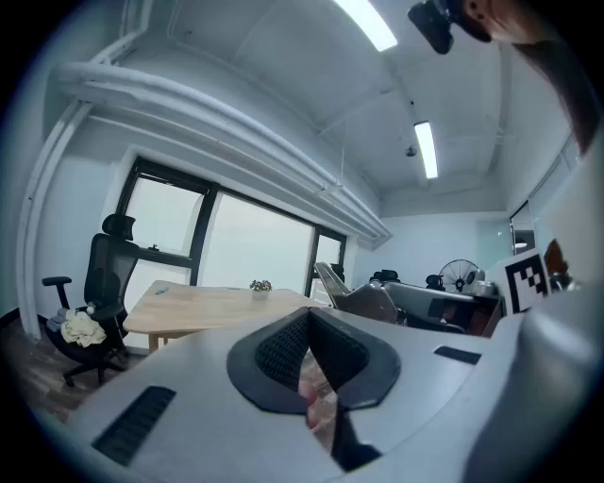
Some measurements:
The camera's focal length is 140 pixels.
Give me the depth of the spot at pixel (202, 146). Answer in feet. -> 3.4 ft.
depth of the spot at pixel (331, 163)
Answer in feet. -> 7.1 ft.
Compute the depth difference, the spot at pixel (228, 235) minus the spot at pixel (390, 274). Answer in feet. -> -2.7 ft.
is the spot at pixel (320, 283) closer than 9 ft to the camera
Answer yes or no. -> Yes.
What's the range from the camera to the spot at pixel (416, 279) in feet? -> 8.3 ft.
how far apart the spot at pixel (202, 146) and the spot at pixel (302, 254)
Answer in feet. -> 6.4 ft.
